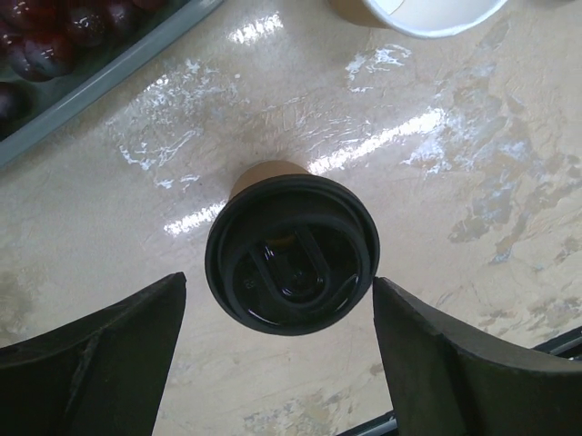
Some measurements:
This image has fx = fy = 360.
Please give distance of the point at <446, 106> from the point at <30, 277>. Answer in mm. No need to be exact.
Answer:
around 328 millimetres
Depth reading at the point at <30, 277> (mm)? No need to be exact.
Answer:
around 255 millimetres
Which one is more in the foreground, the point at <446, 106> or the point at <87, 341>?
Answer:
the point at <87, 341>
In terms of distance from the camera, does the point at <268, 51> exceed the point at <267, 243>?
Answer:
yes
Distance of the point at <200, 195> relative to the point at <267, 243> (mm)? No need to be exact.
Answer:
around 113 millimetres
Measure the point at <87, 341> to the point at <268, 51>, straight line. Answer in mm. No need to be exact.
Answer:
around 200 millimetres
